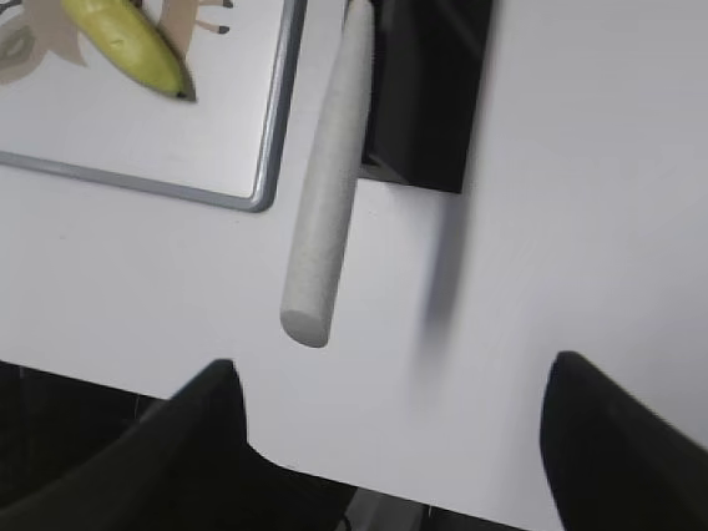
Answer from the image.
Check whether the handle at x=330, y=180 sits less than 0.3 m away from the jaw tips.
Yes
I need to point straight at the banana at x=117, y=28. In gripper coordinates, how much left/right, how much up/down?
0.150 m to the left / 0.057 m up
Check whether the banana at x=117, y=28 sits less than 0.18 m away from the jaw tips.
No
